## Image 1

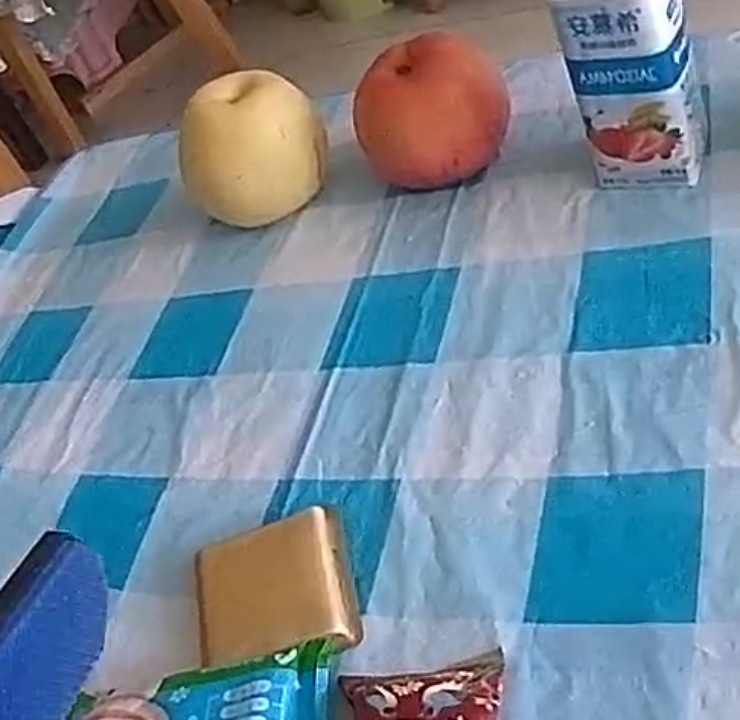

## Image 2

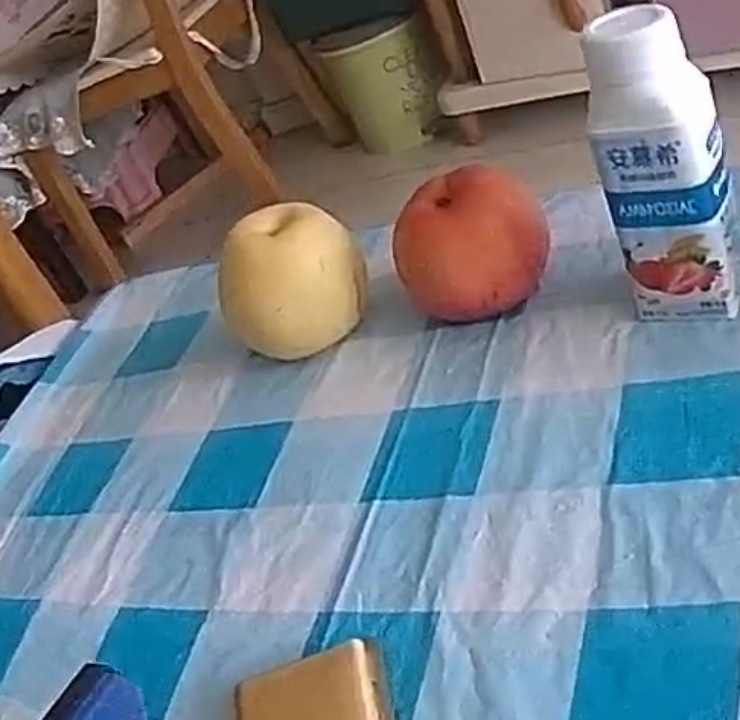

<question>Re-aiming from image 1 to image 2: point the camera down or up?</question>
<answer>up</answer>
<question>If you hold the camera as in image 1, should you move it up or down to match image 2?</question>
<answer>up</answer>
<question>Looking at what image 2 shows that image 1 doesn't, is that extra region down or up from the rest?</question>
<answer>up</answer>
